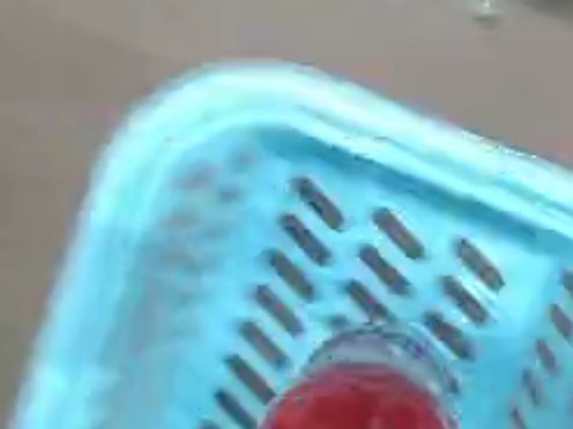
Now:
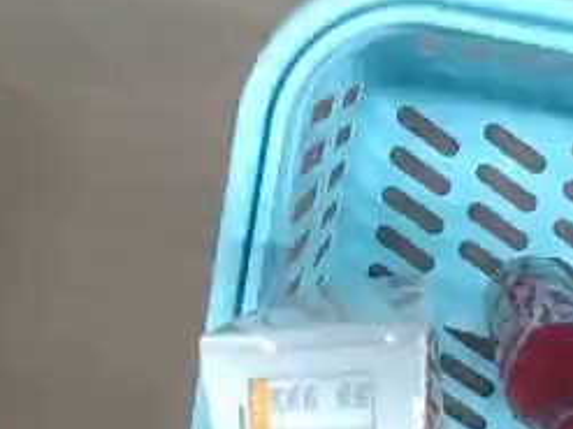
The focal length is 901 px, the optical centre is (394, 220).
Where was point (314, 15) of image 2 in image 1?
[189, 98]
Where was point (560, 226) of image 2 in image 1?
[429, 316]
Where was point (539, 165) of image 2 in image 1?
[420, 256]
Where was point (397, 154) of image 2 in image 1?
[286, 220]
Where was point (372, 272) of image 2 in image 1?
[243, 327]
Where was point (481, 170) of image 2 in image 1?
[365, 250]
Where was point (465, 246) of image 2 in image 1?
[336, 320]
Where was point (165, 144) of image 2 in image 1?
[63, 168]
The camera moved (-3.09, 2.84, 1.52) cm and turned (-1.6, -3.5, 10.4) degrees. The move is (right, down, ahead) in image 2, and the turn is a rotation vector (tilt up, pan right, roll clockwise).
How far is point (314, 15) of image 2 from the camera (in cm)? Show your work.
Same point in image 1: (189, 98)
Lens distortion: small
Without the rotation = (189, 98) rotated by (1.6, 3.5, -10.4) degrees = (225, 108)
Parallax in y = 108 - 15 = 93 px
Pixels from centre = 108 - 220 = -112 px
Depth = (focal length * move down - pixels from centre * move ahead) / parallax = (901 * 2.84 - (-112) * 1.52) / 93 = (2558.84 - (-170.24)) / 93 = 2729.08 / 93 = 29.3 cm
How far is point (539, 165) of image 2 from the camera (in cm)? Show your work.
Same point in image 1: (420, 256)
Lens distortion: small
Without the rotation = (420, 256) rotated by (1.6, 3.5, -10.4) degrees = (479, 221)
Parallax in x = 479 - 539 = -60 px
Pixels from centre = 479 - 394 = 85 px
Depth = (focal length * move right - pixels from centre * move ahead) / parallax = (901 * (-3.09) - 85 * 1.52) / (-60) = (-2784.09 - 129.2) / (-60) = -2913.29 / (-60) = 48.6 cm
